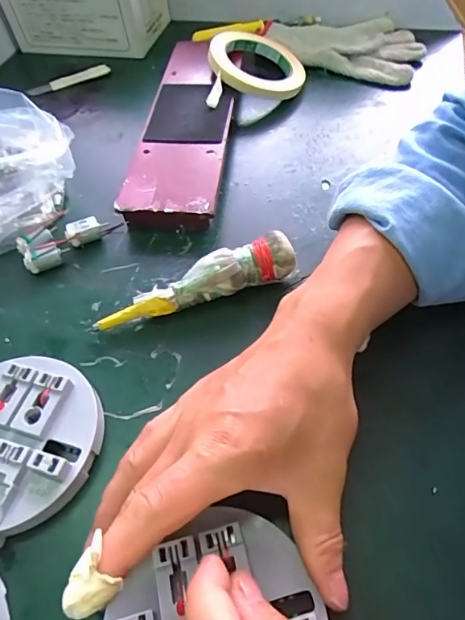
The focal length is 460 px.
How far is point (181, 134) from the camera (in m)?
0.450
